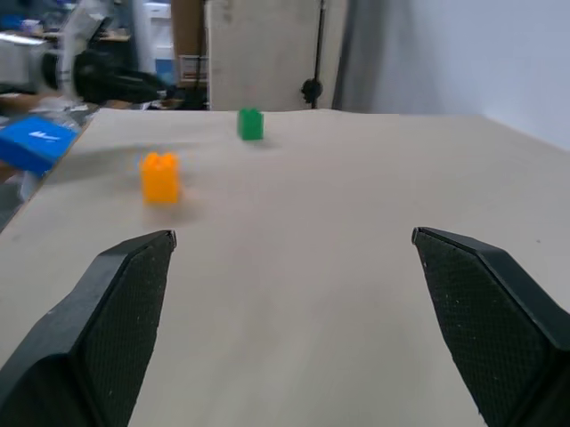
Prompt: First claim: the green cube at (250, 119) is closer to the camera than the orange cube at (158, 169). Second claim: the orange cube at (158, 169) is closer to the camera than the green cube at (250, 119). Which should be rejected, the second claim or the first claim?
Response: the first claim

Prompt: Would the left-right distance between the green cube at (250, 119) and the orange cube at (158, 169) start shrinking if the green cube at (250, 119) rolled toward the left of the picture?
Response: yes

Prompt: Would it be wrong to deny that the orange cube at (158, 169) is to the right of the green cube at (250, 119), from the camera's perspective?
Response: no

